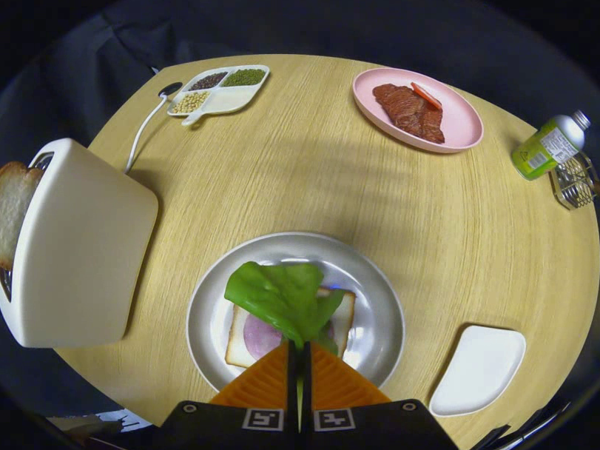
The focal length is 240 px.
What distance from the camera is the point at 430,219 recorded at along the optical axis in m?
0.247

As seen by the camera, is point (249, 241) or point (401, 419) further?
point (249, 241)

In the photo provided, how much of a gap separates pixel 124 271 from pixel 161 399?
0.620ft

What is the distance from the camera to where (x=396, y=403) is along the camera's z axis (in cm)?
6.0

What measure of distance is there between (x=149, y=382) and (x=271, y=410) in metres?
0.265

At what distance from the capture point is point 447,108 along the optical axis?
0.304 metres

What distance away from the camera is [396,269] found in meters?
0.230

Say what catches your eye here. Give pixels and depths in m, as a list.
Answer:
- pink round slice [261, 336]: 0.182 m
- leafy greens [283, 296]: 0.154 m
- grey plate [383, 297]: 0.200 m
- divided dish [220, 90]: 0.327 m

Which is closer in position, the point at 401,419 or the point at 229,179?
the point at 401,419

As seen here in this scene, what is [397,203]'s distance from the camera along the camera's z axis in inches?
10.09

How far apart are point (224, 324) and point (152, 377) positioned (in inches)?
5.87

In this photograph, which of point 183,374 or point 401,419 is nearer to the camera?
point 401,419

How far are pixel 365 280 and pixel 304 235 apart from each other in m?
0.073

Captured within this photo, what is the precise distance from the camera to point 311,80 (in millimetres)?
346

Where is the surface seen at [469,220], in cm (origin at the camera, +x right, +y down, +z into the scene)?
(20.4, -1.1, 24.3)

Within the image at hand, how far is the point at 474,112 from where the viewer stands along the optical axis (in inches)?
10.69

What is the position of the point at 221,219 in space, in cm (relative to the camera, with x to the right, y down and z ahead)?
(-8.7, -0.8, 26.2)

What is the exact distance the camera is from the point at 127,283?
21.3 centimetres
